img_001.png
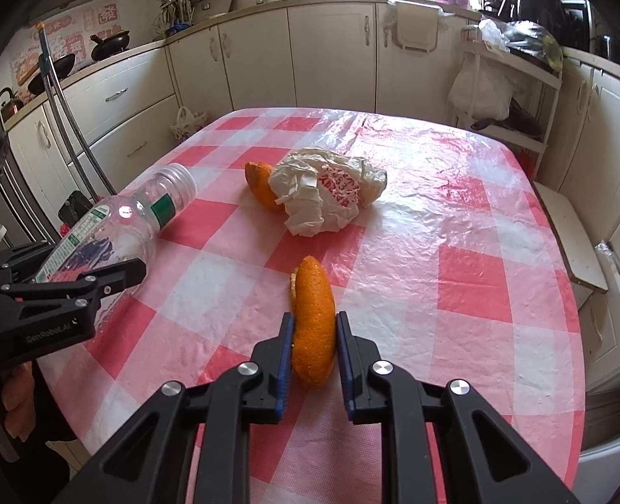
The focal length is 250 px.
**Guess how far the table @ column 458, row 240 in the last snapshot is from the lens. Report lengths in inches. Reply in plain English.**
The table @ column 458, row 240 in the last snapshot has a depth from the camera of 6.3 in.

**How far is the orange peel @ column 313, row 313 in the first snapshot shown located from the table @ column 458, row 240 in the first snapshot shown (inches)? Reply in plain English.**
In the real scene, the orange peel @ column 313, row 313 in the first snapshot shown and the table @ column 458, row 240 in the first snapshot shown are separated by 4.9 in, point to point.

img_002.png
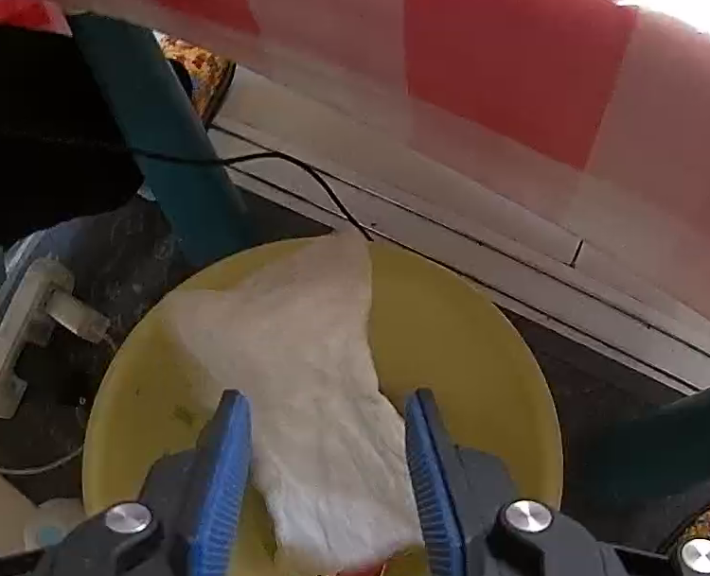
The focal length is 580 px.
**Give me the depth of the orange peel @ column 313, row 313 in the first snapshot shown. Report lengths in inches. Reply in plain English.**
Looking through the camera, the orange peel @ column 313, row 313 in the first snapshot shown is about 4.4 in away.

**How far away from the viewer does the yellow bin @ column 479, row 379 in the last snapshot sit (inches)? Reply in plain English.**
The camera is separated from the yellow bin @ column 479, row 379 in the last snapshot by 11.0 in.

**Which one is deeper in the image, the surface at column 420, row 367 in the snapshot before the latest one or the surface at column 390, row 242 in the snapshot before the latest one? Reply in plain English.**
Of the surface at column 390, row 242 in the snapshot before the latest one and the surface at column 420, row 367 in the snapshot before the latest one, the one farther from the camera is the surface at column 390, row 242 in the snapshot before the latest one.

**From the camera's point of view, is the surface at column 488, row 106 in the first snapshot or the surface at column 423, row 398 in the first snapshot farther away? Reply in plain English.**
As for the surface at column 423, row 398 in the first snapshot and the surface at column 488, row 106 in the first snapshot, the farther away is the surface at column 488, row 106 in the first snapshot.

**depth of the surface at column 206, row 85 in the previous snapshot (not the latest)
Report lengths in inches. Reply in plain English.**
The camera sees the surface at column 206, row 85 in the previous snapshot (not the latest) at a depth of 41.0 in.

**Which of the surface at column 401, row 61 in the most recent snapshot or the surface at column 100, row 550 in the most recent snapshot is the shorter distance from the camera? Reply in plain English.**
In the comparison between the surface at column 401, row 61 in the most recent snapshot and the surface at column 100, row 550 in the most recent snapshot, the closer to the camera is the surface at column 100, row 550 in the most recent snapshot.

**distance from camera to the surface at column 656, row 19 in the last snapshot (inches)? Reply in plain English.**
Looking through the camera, the surface at column 656, row 19 in the last snapshot is about 4.1 in away.

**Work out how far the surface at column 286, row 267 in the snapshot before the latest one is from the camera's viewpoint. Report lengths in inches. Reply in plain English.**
The surface at column 286, row 267 in the snapshot before the latest one appears at a camera distance of 6.2 in.

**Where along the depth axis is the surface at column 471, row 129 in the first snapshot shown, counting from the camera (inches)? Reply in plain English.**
In camera coordinates, the surface at column 471, row 129 in the first snapshot shown has a depth of 25.1 in.

